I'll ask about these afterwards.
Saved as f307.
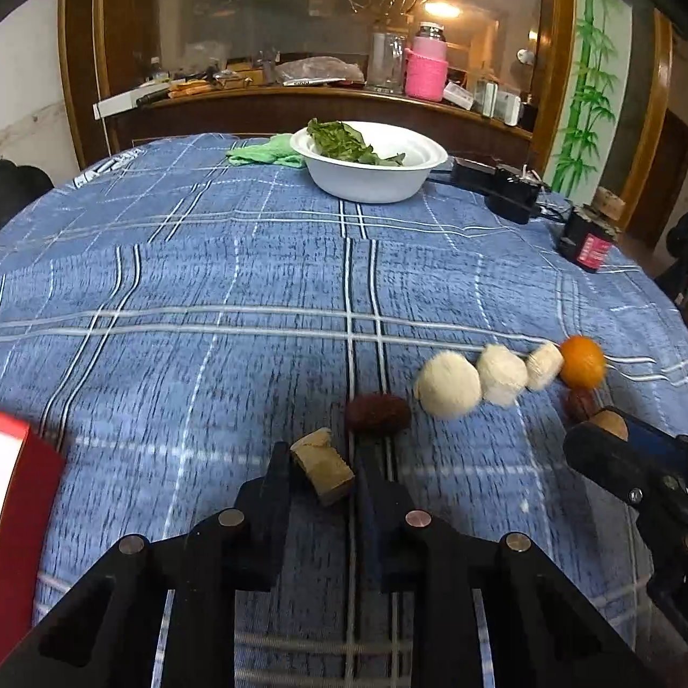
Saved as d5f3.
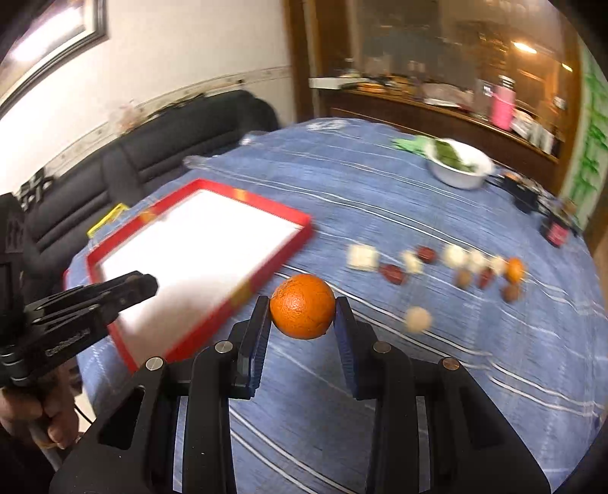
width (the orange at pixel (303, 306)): 31 millimetres
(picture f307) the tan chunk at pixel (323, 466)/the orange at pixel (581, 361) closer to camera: the tan chunk
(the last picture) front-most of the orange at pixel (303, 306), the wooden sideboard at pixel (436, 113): the orange
